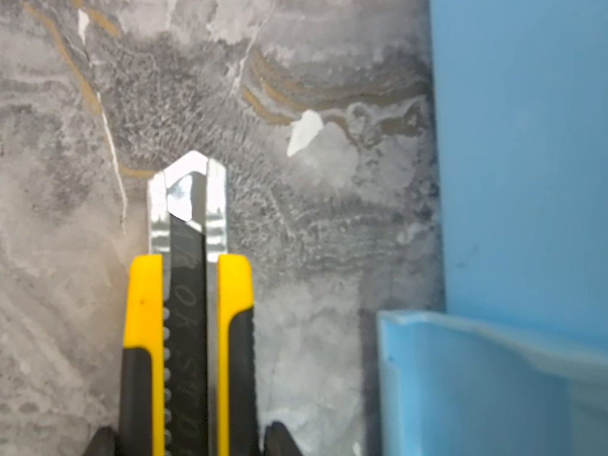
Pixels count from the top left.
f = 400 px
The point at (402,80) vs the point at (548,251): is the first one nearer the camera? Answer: no
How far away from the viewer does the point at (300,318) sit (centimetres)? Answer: From where the picture was taken, the point at (300,318) is about 10.9 centimeters away.
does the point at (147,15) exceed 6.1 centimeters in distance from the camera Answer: yes
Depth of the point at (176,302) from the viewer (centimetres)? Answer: In camera coordinates, the point at (176,302) has a depth of 8.8 centimeters.
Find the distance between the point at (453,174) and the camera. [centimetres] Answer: Seen from the camera, the point at (453,174) lies at a depth of 11.3 centimeters.
